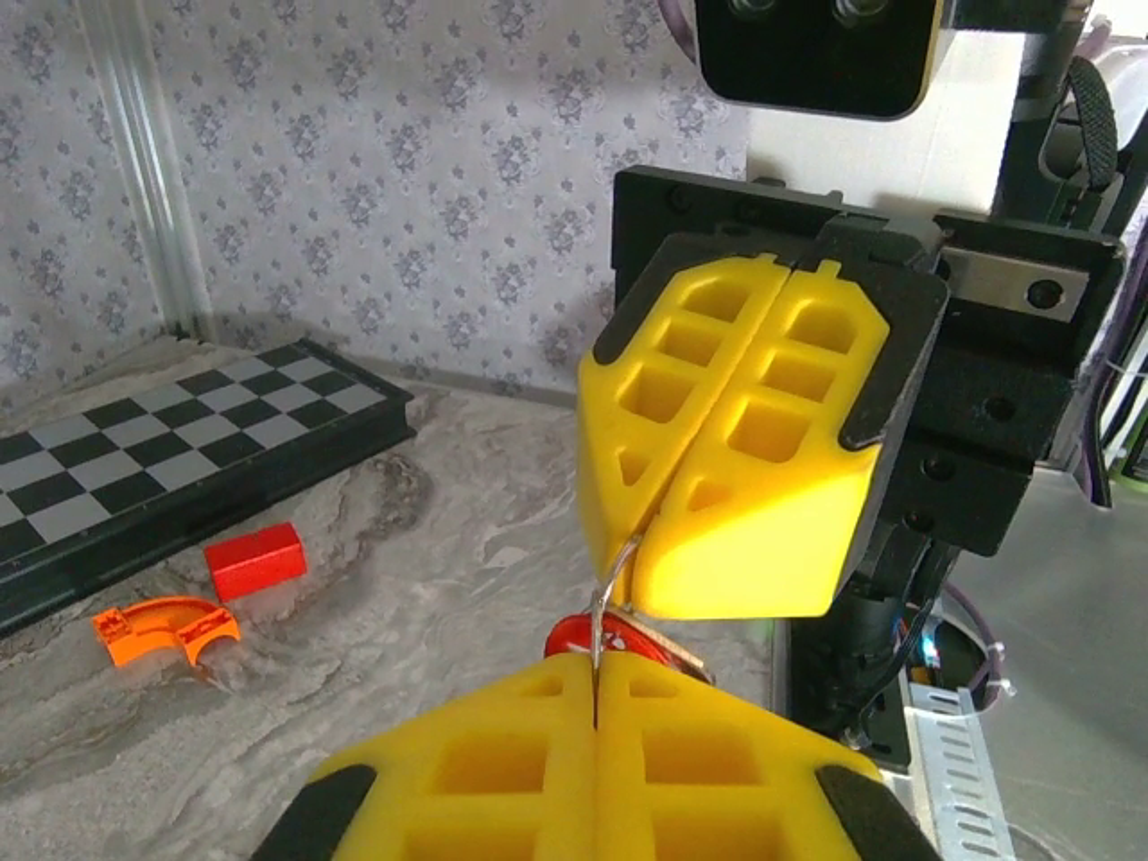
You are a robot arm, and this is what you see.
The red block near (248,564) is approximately 39 mm in width.
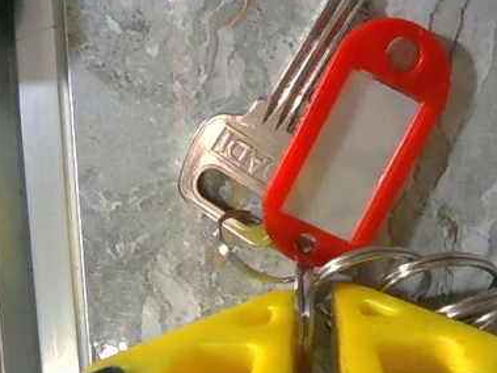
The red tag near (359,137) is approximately 22 mm in width.
